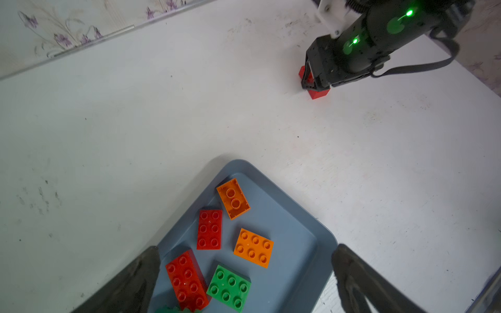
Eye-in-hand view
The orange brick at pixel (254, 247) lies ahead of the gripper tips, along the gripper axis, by 9.6 cm.
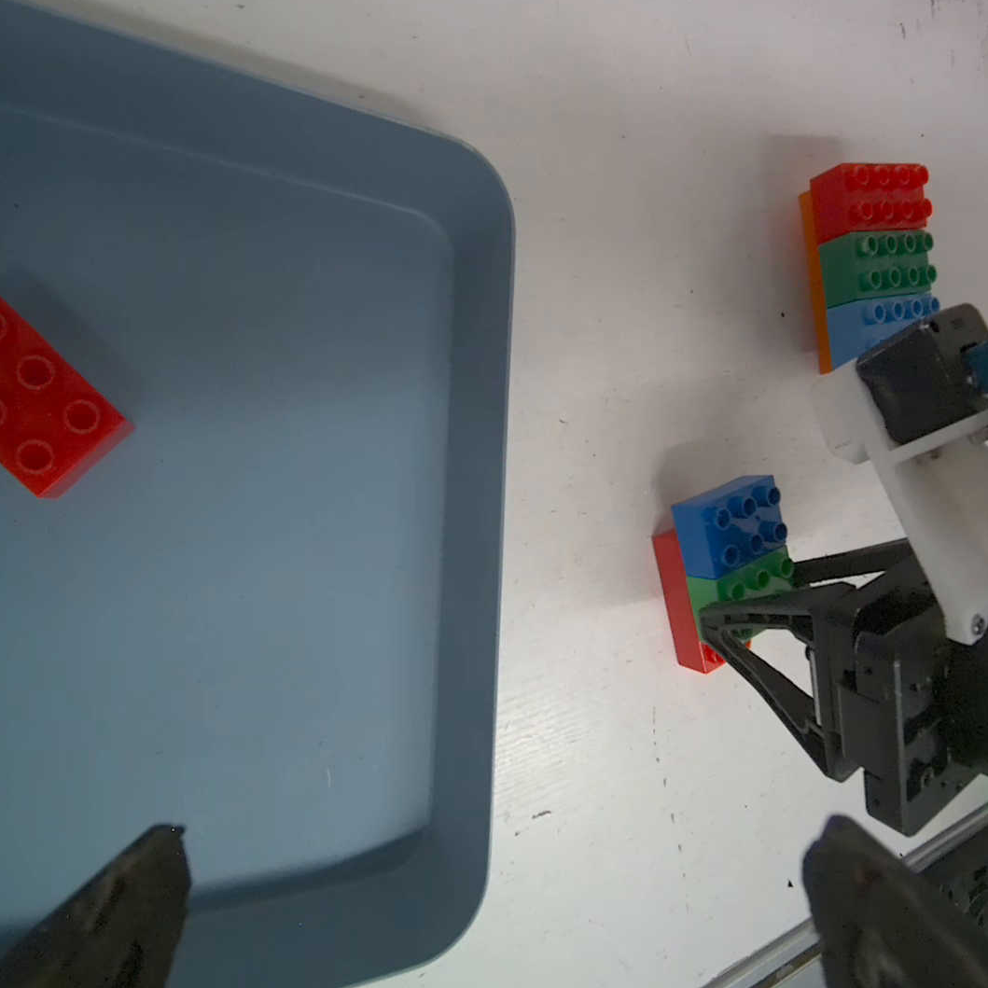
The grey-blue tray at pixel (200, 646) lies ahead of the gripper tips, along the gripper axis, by 11.3 cm.
